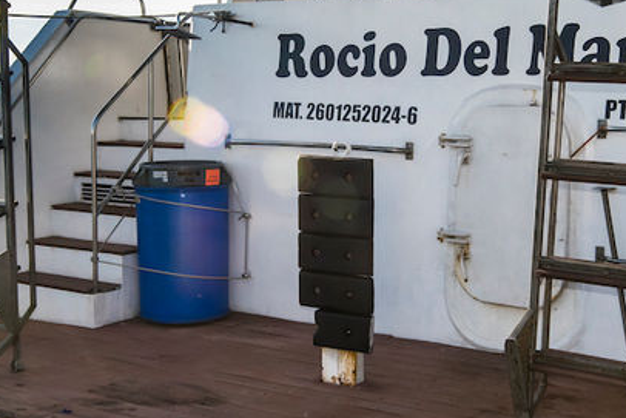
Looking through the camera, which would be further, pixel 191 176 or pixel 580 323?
pixel 191 176

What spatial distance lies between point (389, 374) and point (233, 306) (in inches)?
78.0

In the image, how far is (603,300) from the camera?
5523 mm

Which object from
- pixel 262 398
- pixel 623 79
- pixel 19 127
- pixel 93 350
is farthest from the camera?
pixel 19 127

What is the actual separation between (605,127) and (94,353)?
3.45m

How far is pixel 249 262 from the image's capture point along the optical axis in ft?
23.1

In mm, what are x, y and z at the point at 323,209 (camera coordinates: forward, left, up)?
(5201, -58, 0)

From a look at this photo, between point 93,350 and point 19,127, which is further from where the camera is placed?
point 19,127

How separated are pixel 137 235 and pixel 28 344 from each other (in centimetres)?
103

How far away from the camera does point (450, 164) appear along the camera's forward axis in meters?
6.12

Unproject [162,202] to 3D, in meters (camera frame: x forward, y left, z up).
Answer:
(6.53, 1.02, 0.04)

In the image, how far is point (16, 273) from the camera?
5.59 m

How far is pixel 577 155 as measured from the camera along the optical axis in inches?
225

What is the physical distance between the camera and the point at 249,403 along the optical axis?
4.99m

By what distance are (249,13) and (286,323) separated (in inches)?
92.6

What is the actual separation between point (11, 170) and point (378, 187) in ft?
7.87

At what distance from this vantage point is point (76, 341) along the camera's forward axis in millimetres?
6335

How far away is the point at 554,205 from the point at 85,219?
447 cm

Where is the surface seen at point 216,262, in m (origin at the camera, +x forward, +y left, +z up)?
(6.81, 0.69, -0.39)

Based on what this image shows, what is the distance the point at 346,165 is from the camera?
5143 mm

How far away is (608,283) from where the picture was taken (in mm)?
3354

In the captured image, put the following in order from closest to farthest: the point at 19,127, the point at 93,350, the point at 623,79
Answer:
1. the point at 623,79
2. the point at 93,350
3. the point at 19,127

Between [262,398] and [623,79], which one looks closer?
[623,79]
